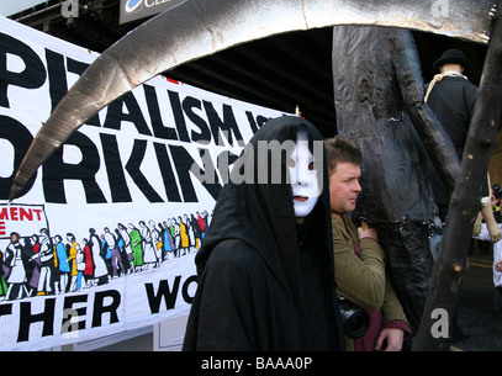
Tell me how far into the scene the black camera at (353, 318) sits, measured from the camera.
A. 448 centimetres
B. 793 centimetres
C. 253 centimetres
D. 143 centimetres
D. 143 centimetres
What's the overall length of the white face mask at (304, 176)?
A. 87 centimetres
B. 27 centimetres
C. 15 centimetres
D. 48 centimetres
B. 27 centimetres
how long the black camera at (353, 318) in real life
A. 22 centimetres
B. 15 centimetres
B. 15 centimetres
